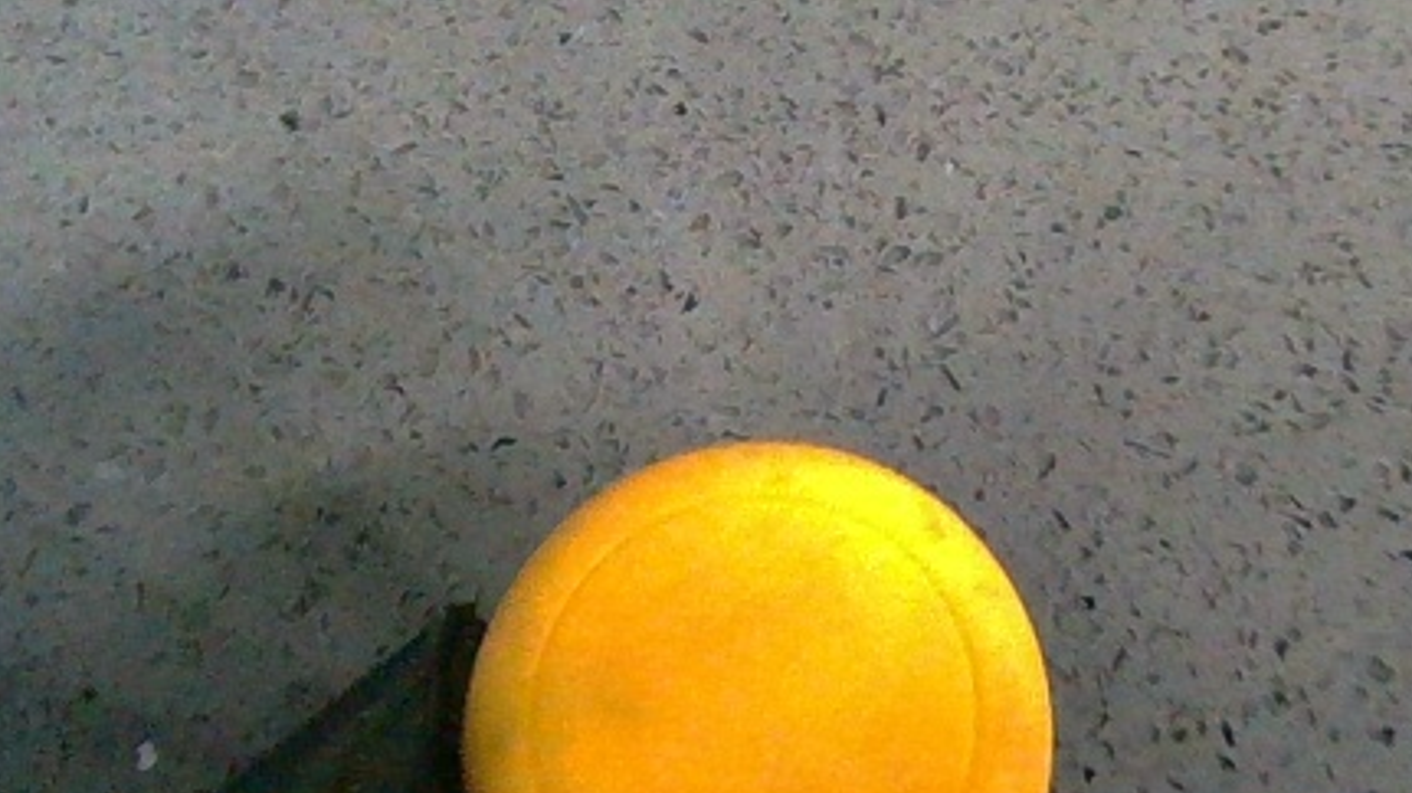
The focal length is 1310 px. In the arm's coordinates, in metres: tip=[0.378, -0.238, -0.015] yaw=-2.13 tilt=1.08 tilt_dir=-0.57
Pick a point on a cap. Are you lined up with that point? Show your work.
Cap: pixel (761, 738)
Where the gripper would land if lowered vertically: (968, 658)
Offset right in the picture ≈ -0.016 m
Offset up in the picture ≈ -0.011 m
Picture right, in the arm's axes = (cos(yaw), sin(yaw)) = (cos(-2.13), sin(-2.13)) = (-0.531, -0.848)
Picture up, in the arm's axes = (-sin(yaw), cos(yaw)) = (0.848, -0.531)
Move = offset right · picture right + offset up · picture up = -0.016 · (-0.531, -0.848) + (-0.011) · (0.848, -0.531) = (-0.001, 0.019) m
Target = tip + move = (0.378, -0.238) + (-0.001, 0.019) = (0.377, -0.219) m
Distance to move = √((-0.001)² + 0.019²) = 0.019 m
Lined up (within 0.02 m)? 0.019 < 0.02, so yes
